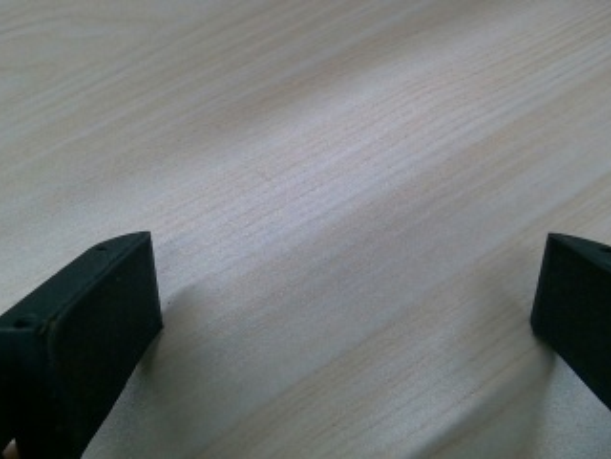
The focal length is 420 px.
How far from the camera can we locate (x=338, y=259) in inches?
4.24

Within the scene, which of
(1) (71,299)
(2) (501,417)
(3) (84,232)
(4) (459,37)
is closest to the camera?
(1) (71,299)

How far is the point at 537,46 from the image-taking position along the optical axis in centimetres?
14.1

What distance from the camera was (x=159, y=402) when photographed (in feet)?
0.305

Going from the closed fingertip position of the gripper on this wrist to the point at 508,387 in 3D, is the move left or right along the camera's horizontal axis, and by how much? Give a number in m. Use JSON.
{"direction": "right", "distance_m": 0.036}

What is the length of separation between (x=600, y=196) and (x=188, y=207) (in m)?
0.115

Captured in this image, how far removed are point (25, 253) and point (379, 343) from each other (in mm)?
94

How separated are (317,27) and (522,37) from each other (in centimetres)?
7.1

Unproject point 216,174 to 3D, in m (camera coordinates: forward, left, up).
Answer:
(0.120, 0.026, 0.016)

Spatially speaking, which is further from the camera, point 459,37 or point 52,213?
point 459,37

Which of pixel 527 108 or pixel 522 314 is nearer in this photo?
pixel 522 314

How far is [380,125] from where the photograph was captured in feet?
0.416

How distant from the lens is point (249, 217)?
11.3 cm

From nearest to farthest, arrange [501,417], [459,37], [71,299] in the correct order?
[71,299] < [501,417] < [459,37]

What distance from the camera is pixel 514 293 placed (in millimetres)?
103

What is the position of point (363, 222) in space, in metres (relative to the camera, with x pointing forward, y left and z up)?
(0.112, -0.016, 0.002)

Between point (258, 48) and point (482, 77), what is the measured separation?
0.247 feet

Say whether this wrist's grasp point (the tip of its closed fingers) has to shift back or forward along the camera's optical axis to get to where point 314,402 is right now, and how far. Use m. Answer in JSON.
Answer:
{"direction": "back", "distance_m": 0.021}

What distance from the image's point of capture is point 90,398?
67 millimetres

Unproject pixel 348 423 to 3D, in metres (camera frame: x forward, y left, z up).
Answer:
(0.091, -0.009, -0.043)

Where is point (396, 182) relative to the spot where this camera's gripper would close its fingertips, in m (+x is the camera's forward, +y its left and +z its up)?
(0.004, -0.016, 0.021)

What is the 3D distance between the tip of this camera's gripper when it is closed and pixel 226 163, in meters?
0.043

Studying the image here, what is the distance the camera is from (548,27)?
145mm

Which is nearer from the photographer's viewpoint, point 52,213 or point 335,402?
point 335,402

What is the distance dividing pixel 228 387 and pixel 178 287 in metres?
0.028

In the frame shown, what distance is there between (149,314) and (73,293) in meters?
0.022

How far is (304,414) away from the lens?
3.61 inches
